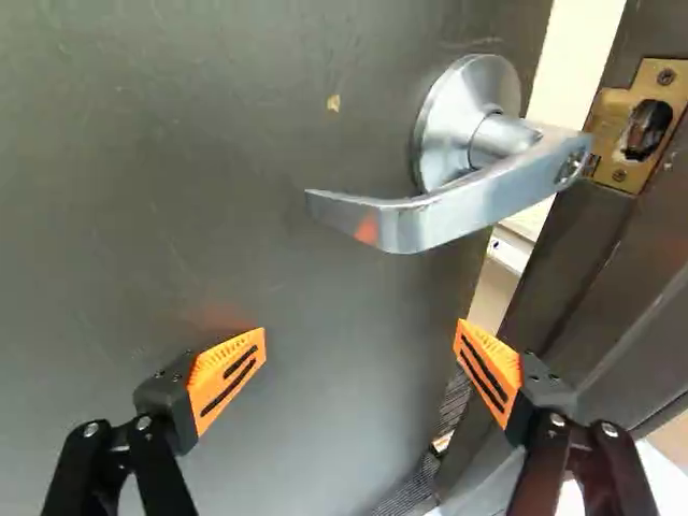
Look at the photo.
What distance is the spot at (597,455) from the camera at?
0.09 m.
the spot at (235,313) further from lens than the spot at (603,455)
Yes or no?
Yes.
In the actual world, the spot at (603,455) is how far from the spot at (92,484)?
0.18 m.
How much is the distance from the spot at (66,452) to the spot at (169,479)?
0.04 m.
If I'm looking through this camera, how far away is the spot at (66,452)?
0.09 m.
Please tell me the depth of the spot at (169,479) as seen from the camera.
0.08 m.
